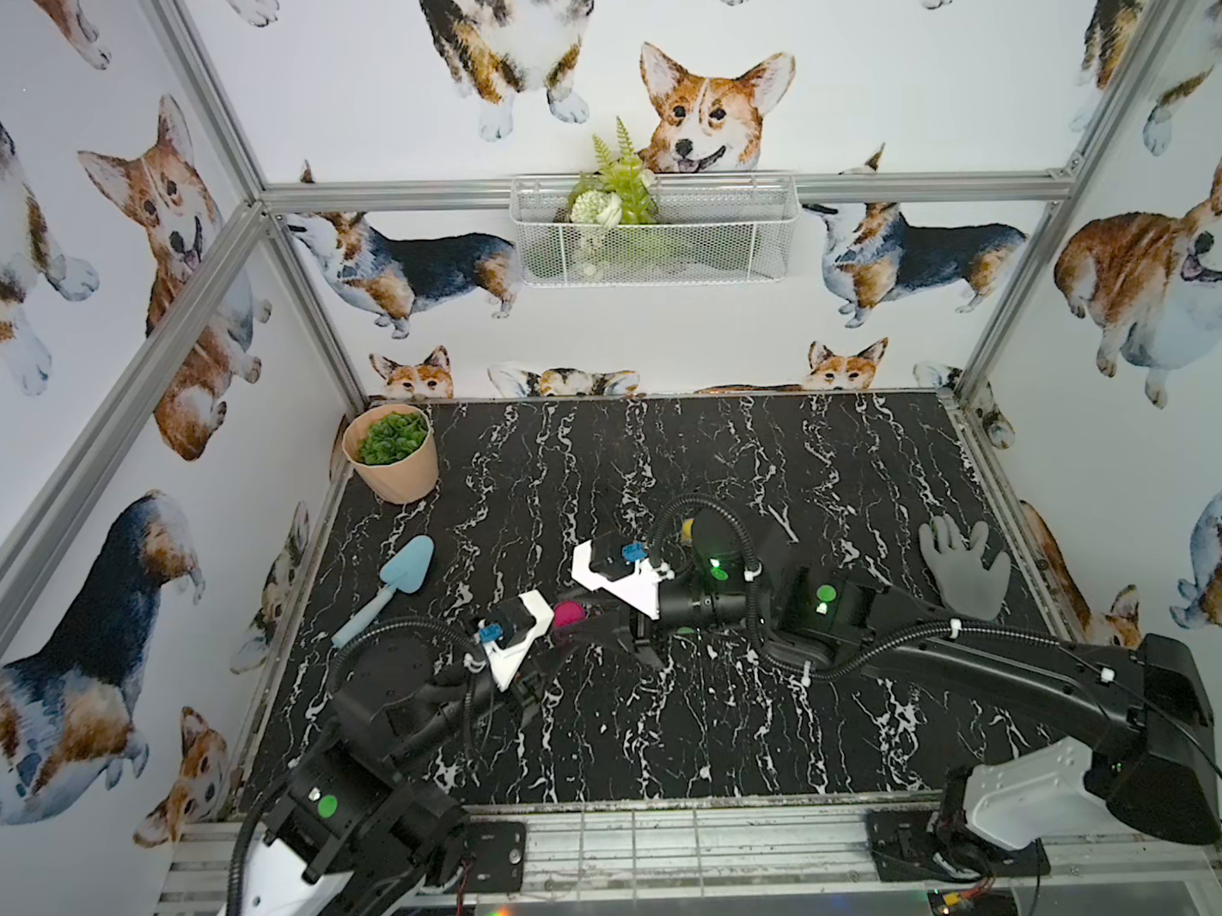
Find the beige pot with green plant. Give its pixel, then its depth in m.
(390, 449), 1.012 m
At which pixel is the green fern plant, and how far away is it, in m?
(617, 192), 0.839 m
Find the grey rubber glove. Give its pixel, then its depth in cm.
(962, 575), 97.9 cm
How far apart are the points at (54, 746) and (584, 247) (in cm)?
79.0
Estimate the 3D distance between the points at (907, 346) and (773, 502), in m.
0.41
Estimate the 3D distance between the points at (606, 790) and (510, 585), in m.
0.32
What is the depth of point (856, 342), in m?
1.20
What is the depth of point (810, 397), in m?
1.25
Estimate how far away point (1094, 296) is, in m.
0.95
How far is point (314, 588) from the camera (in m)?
0.99
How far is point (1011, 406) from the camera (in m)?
1.20
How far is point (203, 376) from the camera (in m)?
0.82
